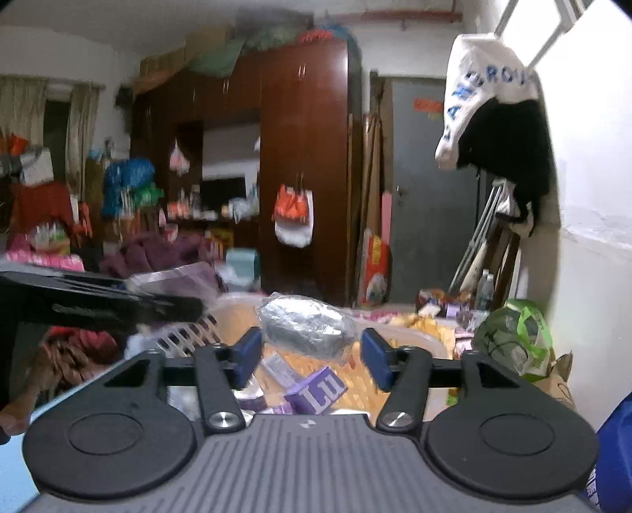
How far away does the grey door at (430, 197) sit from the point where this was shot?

Around 237 cm

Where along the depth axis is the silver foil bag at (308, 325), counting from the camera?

Around 14 cm

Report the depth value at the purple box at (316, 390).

Around 30 cm

